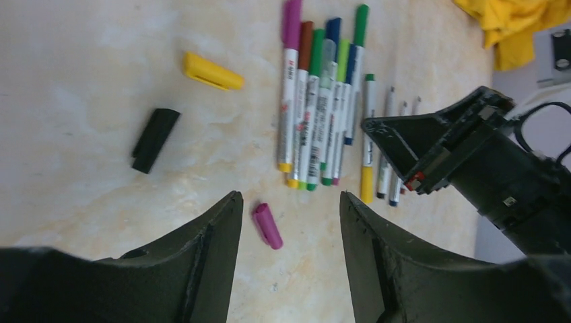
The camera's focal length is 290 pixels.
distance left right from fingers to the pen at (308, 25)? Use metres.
About 0.014 m to the right.
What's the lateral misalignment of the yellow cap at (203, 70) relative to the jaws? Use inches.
Best guess: 2.2 in to the left.
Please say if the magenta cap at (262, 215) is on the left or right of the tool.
Pretty sure it's left.
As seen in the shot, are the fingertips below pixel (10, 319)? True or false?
False.
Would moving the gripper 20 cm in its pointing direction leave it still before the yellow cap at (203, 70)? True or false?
false
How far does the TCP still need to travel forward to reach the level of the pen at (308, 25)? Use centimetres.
Close to 16.1 cm.
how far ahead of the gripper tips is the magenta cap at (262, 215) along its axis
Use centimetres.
Looks like 3.4 cm.
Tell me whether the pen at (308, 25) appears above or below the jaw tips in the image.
The pen at (308, 25) appears above the jaw tips in the image.
